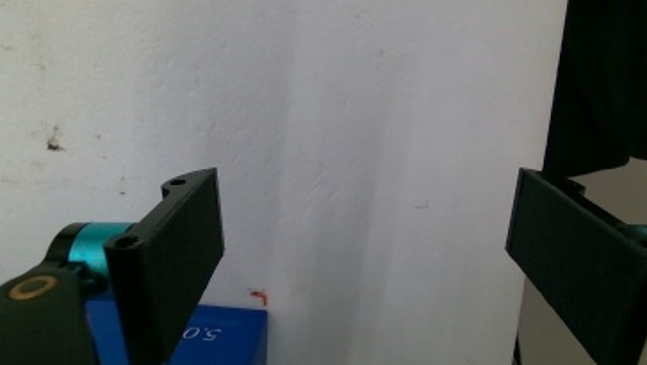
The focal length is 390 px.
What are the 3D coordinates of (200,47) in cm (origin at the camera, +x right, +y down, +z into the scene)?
(-6.1, -6.8, 19.4)

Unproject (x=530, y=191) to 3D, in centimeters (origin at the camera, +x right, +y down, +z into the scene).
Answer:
(5.2, 0.2, 9.6)

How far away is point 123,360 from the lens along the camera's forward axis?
167mm

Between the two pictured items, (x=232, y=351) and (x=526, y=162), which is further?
(x=526, y=162)

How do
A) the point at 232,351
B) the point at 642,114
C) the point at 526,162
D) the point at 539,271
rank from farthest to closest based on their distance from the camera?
the point at 642,114 > the point at 526,162 > the point at 232,351 > the point at 539,271

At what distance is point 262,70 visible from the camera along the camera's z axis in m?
0.20

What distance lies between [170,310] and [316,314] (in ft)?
0.48

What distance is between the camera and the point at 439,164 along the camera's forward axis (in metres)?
0.20

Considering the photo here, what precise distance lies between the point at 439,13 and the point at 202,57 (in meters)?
0.12

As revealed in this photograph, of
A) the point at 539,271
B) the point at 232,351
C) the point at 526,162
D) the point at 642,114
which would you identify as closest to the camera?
the point at 539,271

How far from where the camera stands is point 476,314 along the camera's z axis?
0.21 m

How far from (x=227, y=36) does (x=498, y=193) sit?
0.16m

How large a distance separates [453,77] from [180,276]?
16.1cm

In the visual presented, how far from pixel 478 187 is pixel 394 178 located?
0.04 metres

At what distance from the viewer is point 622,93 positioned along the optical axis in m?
0.30

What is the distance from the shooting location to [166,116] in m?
0.20

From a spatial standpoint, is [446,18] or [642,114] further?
[642,114]

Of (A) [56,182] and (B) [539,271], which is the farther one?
(A) [56,182]

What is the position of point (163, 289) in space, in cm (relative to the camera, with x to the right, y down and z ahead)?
(-3.1, 2.1, 7.6)

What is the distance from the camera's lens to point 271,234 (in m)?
0.21

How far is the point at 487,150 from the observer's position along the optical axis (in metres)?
0.20

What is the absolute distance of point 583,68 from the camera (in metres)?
0.30

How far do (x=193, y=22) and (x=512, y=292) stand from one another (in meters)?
0.22
